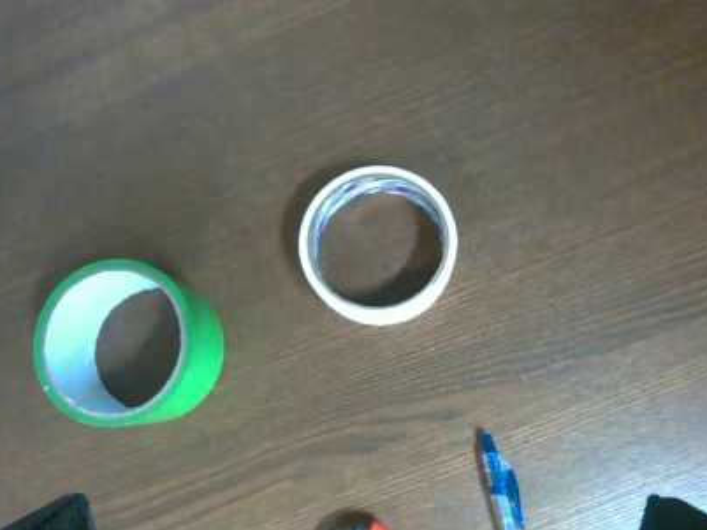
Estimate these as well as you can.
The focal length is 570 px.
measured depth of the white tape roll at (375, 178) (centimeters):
33.9
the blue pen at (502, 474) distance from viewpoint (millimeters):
320
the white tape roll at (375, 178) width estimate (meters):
0.089
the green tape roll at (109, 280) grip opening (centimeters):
9.8
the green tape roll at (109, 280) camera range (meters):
0.324
